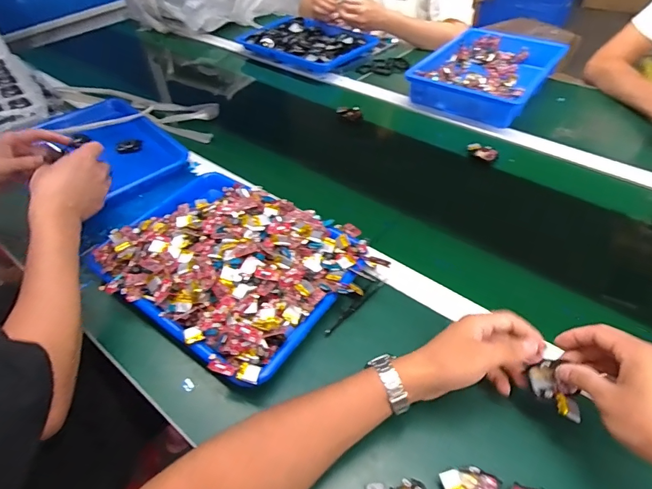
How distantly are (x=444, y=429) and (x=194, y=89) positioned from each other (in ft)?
4.322

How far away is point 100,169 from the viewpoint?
53.6 cm

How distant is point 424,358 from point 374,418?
73mm

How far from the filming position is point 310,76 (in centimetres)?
98.1

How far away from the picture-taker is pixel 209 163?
750 millimetres

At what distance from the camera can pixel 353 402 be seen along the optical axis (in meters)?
0.372

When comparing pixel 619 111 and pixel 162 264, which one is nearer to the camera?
pixel 162 264

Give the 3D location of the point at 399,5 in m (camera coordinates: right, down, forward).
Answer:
(0.204, -0.662, 1.121)

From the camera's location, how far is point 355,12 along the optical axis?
1013 mm

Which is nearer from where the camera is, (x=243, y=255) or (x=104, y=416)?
(x=243, y=255)

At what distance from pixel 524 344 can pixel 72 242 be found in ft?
1.610

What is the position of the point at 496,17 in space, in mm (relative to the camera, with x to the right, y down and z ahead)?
(994, -1320, 2361)

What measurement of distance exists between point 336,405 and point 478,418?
6.54 inches

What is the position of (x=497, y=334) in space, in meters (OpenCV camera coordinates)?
(0.171, 0.091, 0.406)

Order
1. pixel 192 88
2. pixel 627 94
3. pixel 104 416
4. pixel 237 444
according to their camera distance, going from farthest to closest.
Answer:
pixel 192 88 → pixel 627 94 → pixel 104 416 → pixel 237 444

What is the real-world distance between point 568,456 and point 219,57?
125.0 cm

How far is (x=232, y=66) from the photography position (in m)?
1.258

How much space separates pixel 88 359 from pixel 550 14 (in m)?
2.836

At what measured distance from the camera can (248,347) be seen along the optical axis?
44.1cm

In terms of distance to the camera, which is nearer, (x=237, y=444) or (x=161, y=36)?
(x=237, y=444)

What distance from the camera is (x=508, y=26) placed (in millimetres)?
2198

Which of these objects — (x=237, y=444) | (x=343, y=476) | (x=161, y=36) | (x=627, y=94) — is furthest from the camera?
(x=161, y=36)

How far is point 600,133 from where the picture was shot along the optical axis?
80.2cm
